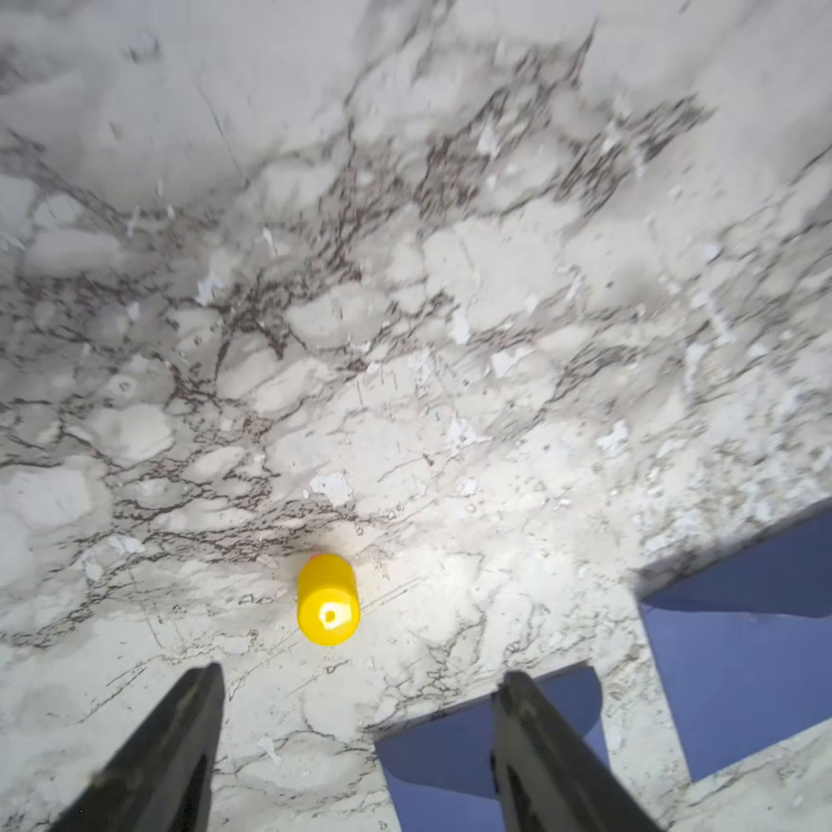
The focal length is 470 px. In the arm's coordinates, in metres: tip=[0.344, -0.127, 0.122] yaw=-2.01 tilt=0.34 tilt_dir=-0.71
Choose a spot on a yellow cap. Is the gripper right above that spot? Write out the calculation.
Yellow cap: at (328, 593)
Where the gripper would land: (327, 513)
Offset right in the picture ≈ -0.001 m
Offset up in the picture ≈ -0.021 m
Picture right, in the arm's axes = (cos(yaw), sin(yaw)) = (cos(-2.01), sin(-2.01)) = (-0.425, -0.905)
Picture up, in the arm's axes = (-sin(yaw), cos(yaw)) = (0.905, -0.425)
Move = offset right × picture right + offset up × picture up = -0.001 × (-0.425, -0.905) + (-0.021) × (0.905, -0.425) = (-0.019, 0.010) m
New position = tip + move = (0.344, -0.127) + (-0.019, 0.010) = (0.325, -0.117) m
Distance to move = √((-0.019)² + 0.010²) = 0.021 m
Lined up (within 0.02 m)? 0.021 ≥ 0.02, so no
